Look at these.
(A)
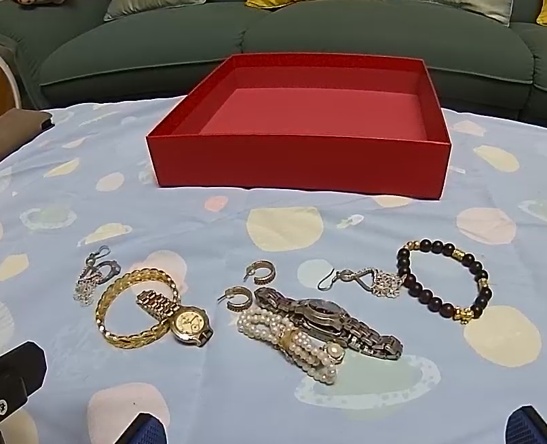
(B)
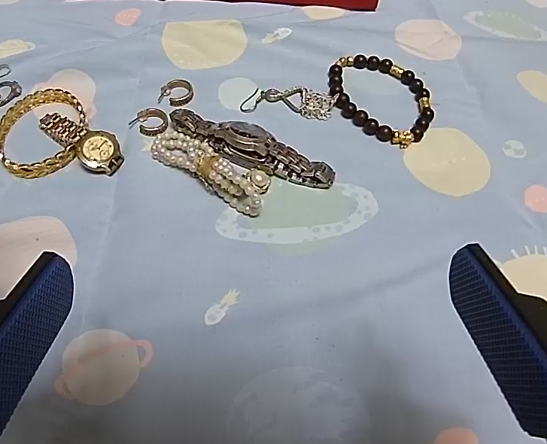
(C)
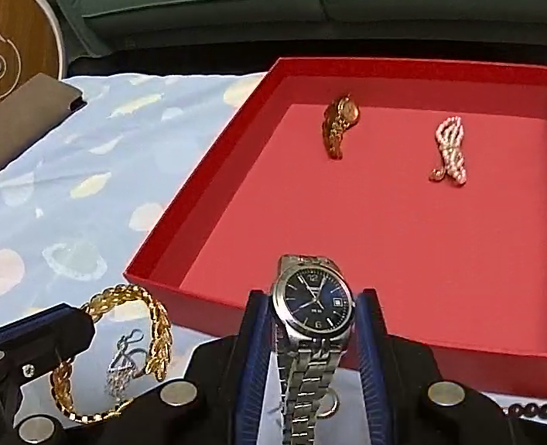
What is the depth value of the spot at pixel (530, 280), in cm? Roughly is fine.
25 centimeters

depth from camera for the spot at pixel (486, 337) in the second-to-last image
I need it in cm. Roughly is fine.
10 centimeters

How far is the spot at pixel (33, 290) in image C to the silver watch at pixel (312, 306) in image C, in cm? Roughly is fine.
30 centimeters

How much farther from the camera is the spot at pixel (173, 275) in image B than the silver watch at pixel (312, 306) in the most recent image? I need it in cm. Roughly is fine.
7 centimeters

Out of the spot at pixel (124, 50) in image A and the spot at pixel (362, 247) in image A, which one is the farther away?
The spot at pixel (124, 50) in image A

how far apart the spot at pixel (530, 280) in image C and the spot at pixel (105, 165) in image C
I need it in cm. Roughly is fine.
37 centimeters

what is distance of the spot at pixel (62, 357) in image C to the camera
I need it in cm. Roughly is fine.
17 centimeters

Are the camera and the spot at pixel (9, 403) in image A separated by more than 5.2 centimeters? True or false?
True

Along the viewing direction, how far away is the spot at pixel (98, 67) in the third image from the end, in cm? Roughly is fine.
108 centimeters

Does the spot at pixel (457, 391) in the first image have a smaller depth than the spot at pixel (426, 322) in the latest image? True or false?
True

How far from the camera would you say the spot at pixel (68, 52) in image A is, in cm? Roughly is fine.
113 centimeters

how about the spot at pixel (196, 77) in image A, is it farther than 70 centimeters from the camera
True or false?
True

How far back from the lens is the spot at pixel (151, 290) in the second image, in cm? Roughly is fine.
19 centimeters

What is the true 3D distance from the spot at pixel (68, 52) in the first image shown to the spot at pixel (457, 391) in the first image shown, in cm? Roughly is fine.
136 centimeters

